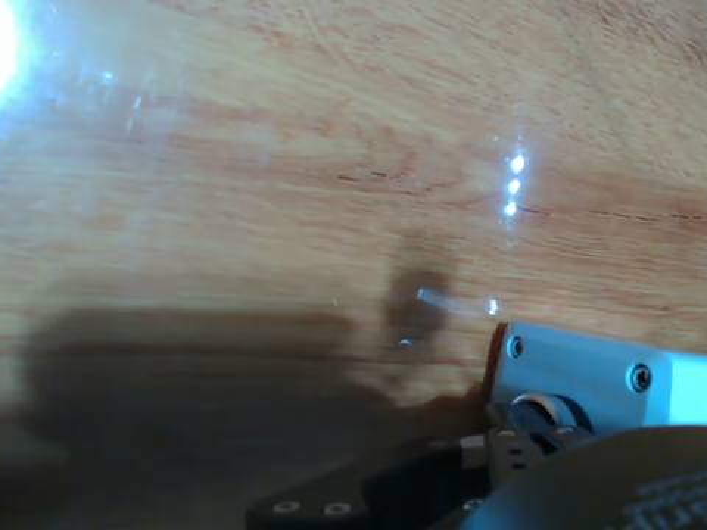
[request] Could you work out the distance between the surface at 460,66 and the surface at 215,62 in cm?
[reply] roughly 8.6 cm
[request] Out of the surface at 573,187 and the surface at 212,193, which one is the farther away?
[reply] the surface at 573,187
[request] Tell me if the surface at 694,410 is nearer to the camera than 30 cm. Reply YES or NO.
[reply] YES
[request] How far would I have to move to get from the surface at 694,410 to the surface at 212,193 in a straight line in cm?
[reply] roughly 15.0 cm
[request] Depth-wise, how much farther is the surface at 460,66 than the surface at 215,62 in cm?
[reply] roughly 3.2 cm
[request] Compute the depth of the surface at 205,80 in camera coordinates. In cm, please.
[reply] roughly 20.2 cm
